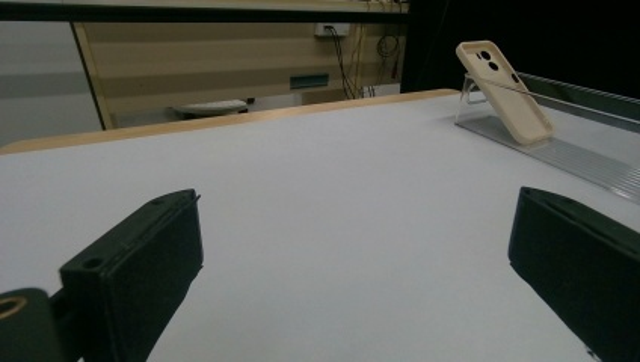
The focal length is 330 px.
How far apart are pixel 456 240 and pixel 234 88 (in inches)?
54.56

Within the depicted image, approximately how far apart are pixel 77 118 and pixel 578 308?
1.50 metres

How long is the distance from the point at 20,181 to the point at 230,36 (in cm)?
121.2

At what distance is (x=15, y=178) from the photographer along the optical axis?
29.8 cm

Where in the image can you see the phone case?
[504, 92]

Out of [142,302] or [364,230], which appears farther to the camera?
[364,230]

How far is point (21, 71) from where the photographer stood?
106.6 cm

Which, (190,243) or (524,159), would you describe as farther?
(524,159)

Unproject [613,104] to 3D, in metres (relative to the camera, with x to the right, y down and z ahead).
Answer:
(0.345, -0.090, 0.383)

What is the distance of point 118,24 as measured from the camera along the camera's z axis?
1147 mm

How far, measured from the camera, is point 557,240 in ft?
0.26

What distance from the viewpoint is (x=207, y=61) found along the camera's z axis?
135.2 cm

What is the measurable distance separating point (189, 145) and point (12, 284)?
0.21 m

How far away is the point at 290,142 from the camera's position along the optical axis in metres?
0.40

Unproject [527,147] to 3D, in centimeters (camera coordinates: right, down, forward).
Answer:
(26.7, -4.4, 42.1)

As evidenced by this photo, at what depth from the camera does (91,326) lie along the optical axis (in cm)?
5.7

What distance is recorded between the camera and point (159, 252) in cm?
7.1

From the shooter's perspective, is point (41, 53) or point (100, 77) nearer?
point (41, 53)
